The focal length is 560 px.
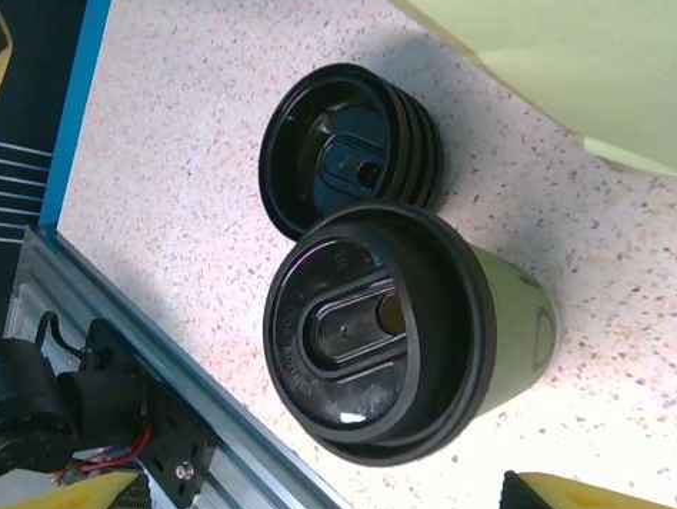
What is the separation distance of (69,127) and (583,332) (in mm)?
581

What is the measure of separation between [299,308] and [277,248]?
0.609 feet

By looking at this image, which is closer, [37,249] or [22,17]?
[22,17]

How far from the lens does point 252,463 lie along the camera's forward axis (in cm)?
37.4

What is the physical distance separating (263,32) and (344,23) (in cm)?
7.7

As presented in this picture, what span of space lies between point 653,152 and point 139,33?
472 millimetres

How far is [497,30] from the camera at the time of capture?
0.399 ft

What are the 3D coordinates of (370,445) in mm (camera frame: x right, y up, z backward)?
(11, -64, -183)

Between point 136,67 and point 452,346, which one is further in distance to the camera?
point 136,67

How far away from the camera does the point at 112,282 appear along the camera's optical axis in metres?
0.52

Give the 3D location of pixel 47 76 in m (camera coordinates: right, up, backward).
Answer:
(-0.322, 0.197, -0.616)

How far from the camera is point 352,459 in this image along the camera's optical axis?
18.5 cm

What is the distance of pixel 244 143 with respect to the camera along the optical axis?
0.41 m

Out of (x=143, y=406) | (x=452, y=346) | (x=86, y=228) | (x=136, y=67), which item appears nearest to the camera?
(x=452, y=346)

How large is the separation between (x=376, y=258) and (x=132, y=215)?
1.262 ft

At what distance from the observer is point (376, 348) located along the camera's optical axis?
0.17 metres

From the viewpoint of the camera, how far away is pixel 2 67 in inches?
8.21

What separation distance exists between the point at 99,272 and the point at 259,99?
0.836 ft

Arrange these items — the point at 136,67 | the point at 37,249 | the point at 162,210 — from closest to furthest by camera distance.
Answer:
1. the point at 162,210
2. the point at 136,67
3. the point at 37,249

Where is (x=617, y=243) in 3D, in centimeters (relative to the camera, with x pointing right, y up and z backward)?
(11.9, 0.4, -24.3)

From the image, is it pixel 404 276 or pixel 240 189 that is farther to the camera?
pixel 240 189

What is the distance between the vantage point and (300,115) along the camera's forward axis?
0.30 meters

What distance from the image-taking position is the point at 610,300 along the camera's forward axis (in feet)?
0.80
